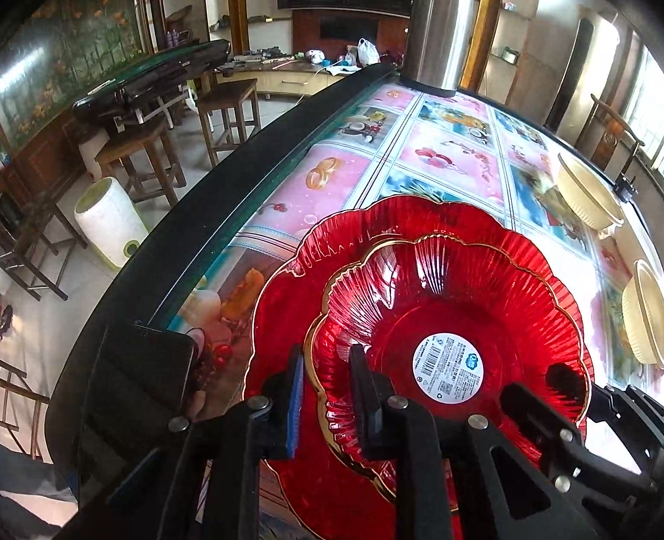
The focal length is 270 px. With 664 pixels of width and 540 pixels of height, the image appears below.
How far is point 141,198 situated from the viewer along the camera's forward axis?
115.8cm

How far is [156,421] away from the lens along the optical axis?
101 mm

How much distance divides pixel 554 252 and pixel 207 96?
1544 millimetres

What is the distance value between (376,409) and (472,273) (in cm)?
12.6

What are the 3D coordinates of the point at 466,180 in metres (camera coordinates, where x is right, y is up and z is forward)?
(0.147, 0.098, 0.253)

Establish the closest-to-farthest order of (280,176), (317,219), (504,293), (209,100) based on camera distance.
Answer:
(504,293) < (317,219) < (280,176) < (209,100)

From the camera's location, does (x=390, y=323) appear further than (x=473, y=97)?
No

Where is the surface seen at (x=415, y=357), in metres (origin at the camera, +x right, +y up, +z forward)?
(0.049, -0.051, 0.146)

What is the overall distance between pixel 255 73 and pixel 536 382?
8.371 ft

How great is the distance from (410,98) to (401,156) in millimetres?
224

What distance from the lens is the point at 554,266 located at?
19.7 cm

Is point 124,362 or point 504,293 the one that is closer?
point 124,362

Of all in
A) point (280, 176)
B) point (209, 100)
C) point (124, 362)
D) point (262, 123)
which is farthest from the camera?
point (262, 123)

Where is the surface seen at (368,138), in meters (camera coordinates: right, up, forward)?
(0.041, 0.149, 0.275)

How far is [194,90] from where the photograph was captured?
2.055 m

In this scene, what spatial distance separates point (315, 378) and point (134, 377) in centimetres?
10.8

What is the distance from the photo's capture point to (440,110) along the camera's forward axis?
0.370m

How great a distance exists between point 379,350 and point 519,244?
121 mm

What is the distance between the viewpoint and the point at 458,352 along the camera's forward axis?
0.146m

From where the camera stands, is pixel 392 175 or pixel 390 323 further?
pixel 392 175

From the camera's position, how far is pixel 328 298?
132 millimetres

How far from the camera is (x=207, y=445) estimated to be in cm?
6.0

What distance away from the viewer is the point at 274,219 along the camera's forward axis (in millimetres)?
197
